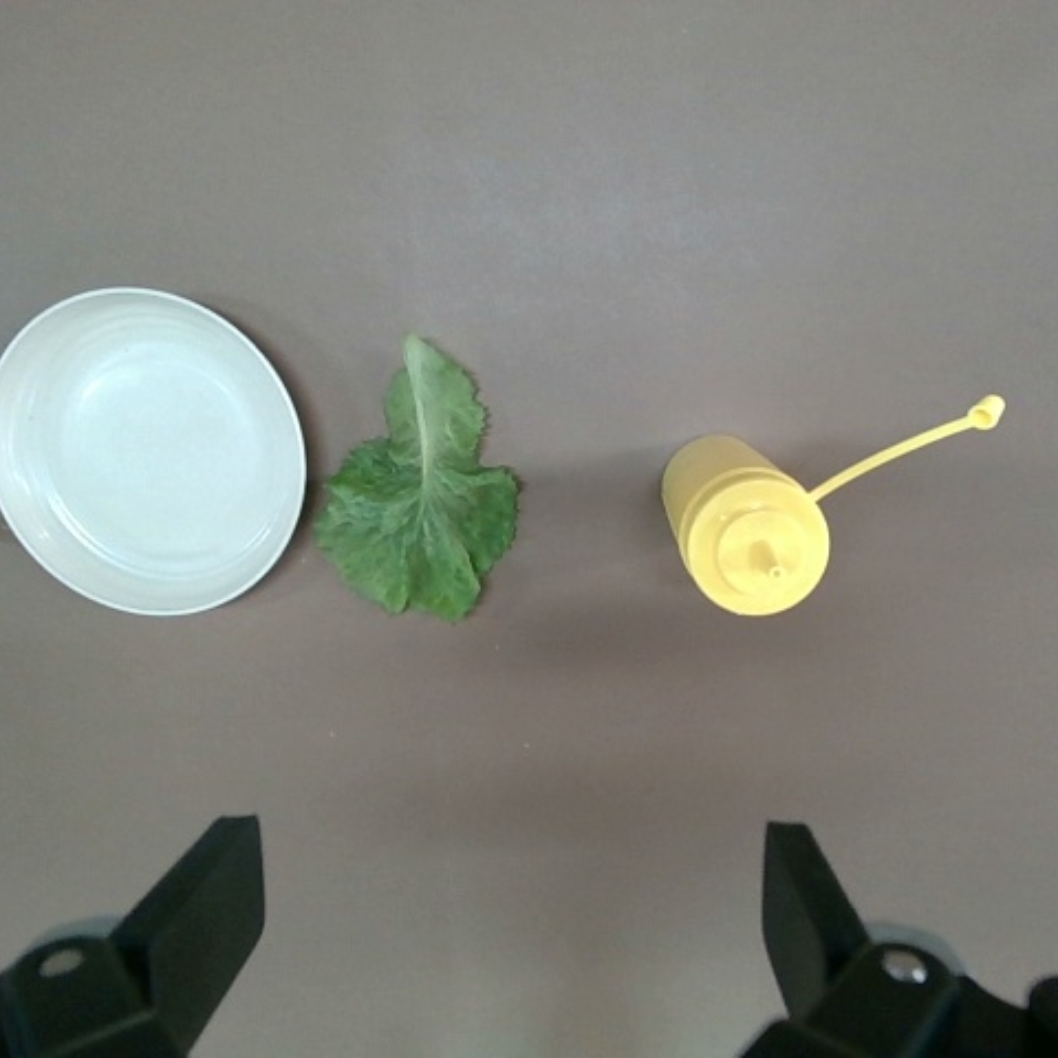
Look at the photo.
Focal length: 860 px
(1) If a scanner read the photo column by column starting from the left, which would it reach first: the yellow squeeze bottle @ 746,525 or the green lettuce leaf?
a: the yellow squeeze bottle
b: the green lettuce leaf
Solution: b: the green lettuce leaf
(2) From the camera's view, which side of the green lettuce leaf should you push, left or right, to slide it away from the yellow squeeze bottle @ 746,525?
a: right
b: left
Solution: a: right
